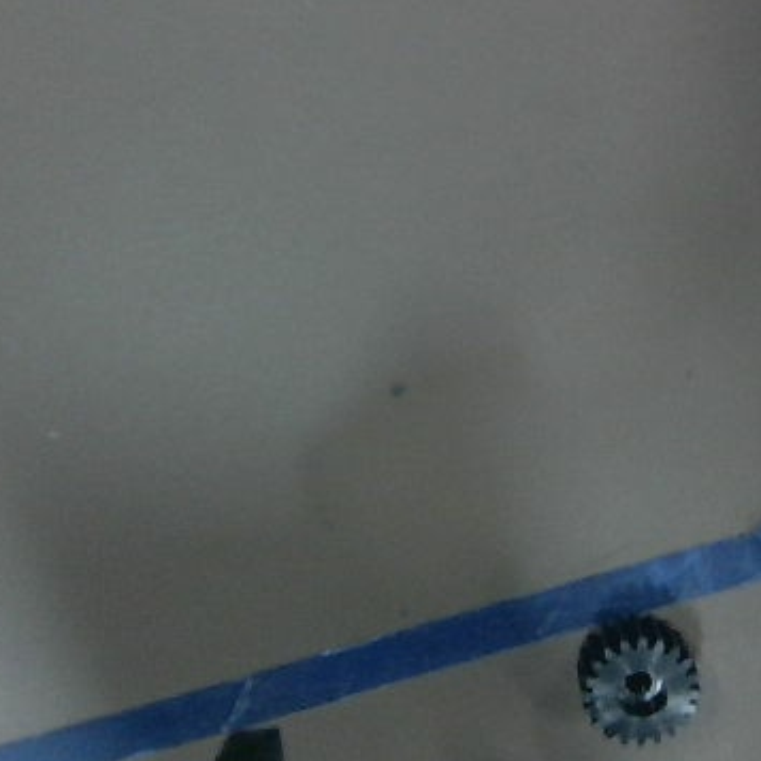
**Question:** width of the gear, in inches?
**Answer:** 0.8 inches.

